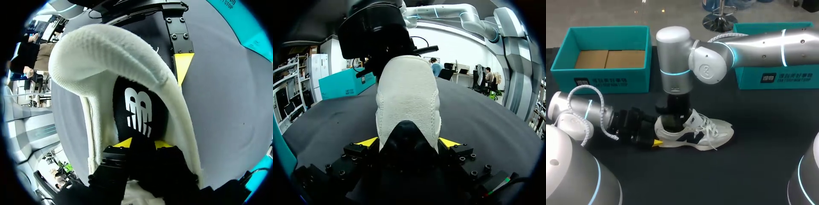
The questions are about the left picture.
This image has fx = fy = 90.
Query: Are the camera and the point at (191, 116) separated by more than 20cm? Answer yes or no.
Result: no
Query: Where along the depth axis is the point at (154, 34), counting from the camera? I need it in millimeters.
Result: 113mm
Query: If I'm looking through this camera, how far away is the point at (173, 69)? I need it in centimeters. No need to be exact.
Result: 11cm
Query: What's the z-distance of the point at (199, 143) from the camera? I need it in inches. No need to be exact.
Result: 4in
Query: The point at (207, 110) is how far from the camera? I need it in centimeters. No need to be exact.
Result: 11cm
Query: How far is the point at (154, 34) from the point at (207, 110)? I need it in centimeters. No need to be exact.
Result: 14cm
